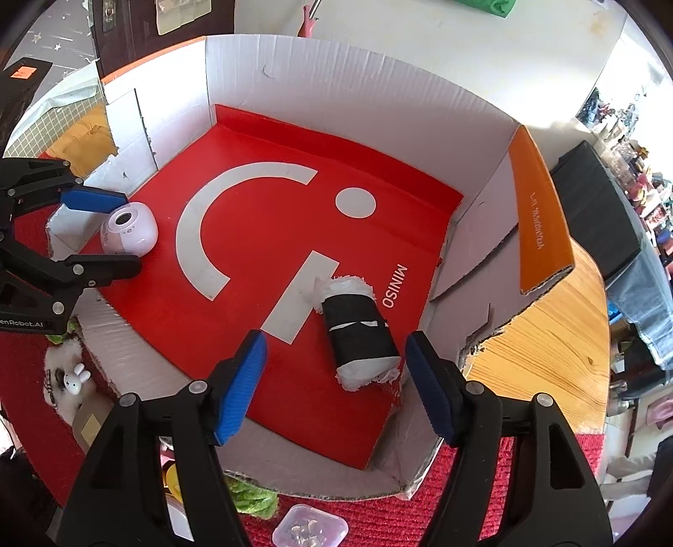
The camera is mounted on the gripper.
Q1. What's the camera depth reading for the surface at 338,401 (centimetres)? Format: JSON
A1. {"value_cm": 12.6}

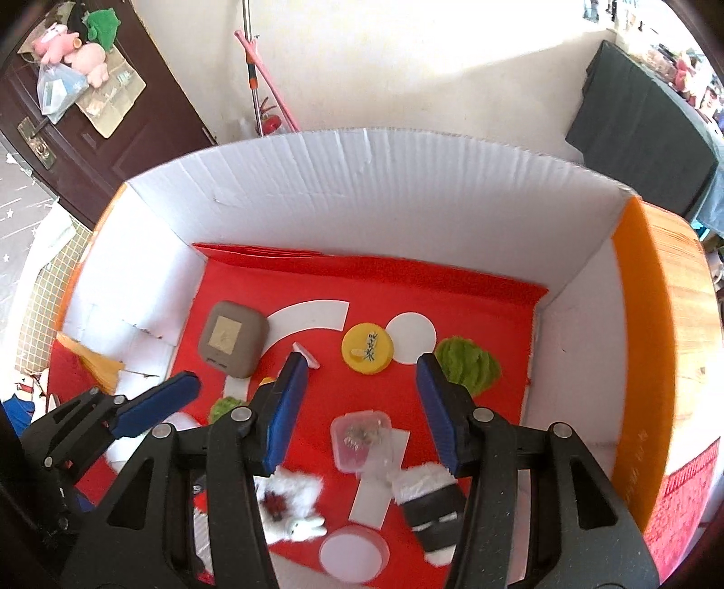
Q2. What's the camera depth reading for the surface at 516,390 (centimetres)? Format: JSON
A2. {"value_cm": 14.5}

